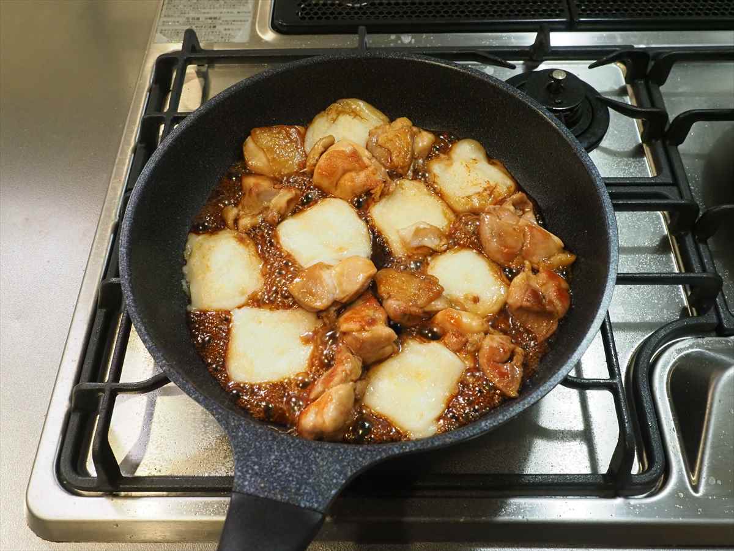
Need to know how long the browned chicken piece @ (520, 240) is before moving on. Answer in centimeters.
I'd guess 5.9 cm.
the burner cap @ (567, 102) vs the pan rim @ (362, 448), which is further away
The burner cap is the more distant one.
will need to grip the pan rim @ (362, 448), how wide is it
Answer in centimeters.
Probably around 23.4 cm.
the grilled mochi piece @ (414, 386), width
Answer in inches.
It's about 1.9 in across.
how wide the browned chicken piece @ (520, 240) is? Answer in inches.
My estimate is 1.3 in.
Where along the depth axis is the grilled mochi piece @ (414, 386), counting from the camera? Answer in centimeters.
Approximately 41.5 cm.
